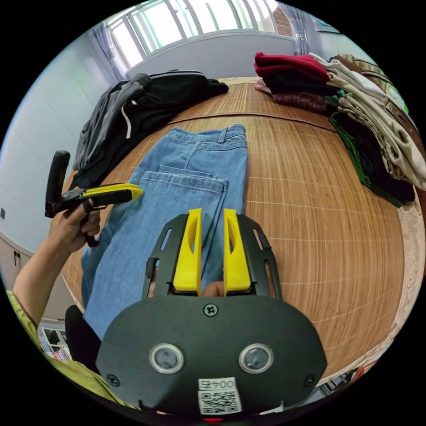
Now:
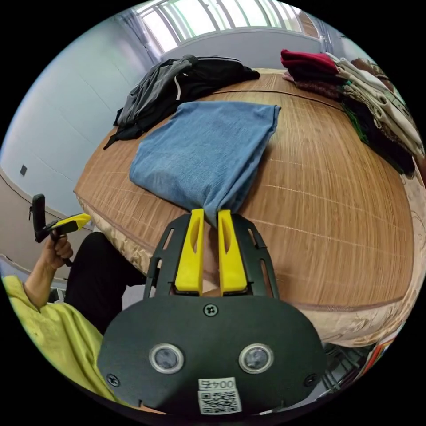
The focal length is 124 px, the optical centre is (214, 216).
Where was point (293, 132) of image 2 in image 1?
[276, 208]
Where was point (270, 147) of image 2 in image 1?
hidden
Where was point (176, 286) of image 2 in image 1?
on the gripper
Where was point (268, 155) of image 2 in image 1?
hidden
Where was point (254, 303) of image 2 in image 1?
on the gripper
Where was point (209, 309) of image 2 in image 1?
on the gripper
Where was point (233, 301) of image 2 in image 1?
on the gripper
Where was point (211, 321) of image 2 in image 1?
on the gripper
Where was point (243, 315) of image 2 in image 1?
on the gripper
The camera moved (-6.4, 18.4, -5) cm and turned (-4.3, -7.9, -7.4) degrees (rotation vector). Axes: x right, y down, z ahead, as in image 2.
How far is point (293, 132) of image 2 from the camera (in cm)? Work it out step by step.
Same point in image 1: (276, 208)
Lens distortion: too large to triangulate
Depth ≈ 21.3 cm
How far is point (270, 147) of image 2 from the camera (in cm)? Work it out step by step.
Same point in image 1: hidden, so can't triangulate
Depth ≈ 21.3 cm
